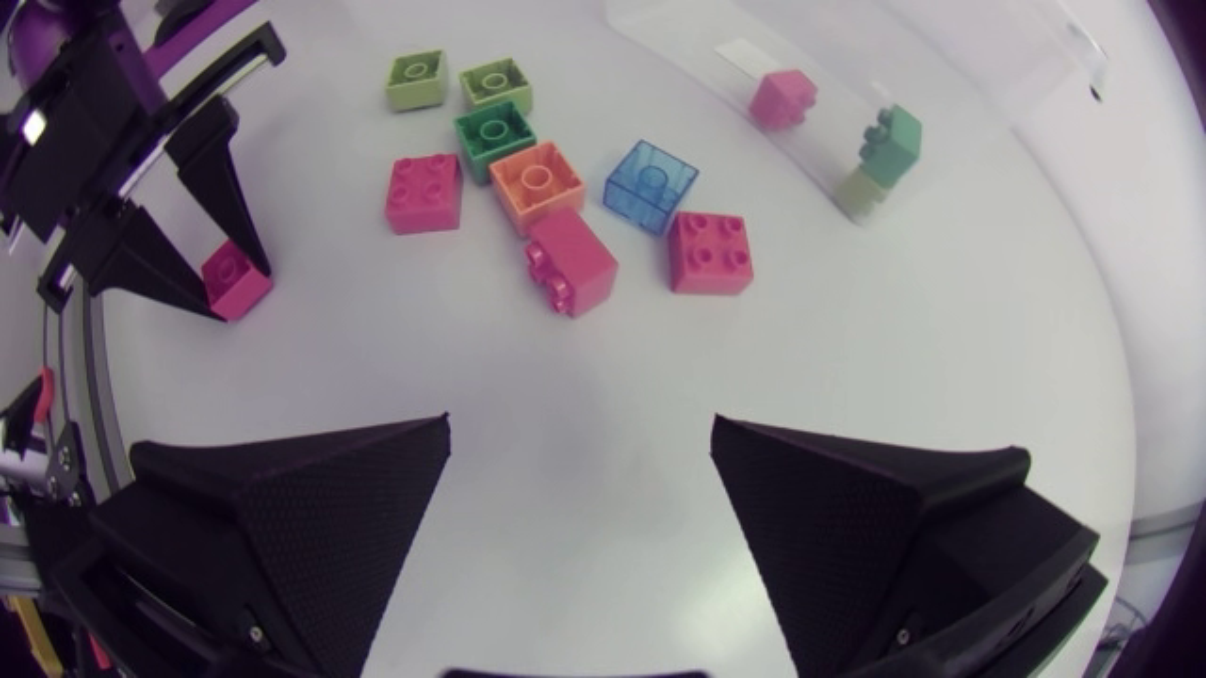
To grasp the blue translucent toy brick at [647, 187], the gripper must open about 3cm.
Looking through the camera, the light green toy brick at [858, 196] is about 19cm away.
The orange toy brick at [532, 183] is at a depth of 18cm.
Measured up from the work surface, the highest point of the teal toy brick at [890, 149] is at 7cm.
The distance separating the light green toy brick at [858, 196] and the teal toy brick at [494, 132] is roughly 19cm.
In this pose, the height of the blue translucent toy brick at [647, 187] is 2cm.
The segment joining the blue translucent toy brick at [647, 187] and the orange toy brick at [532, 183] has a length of 5cm.
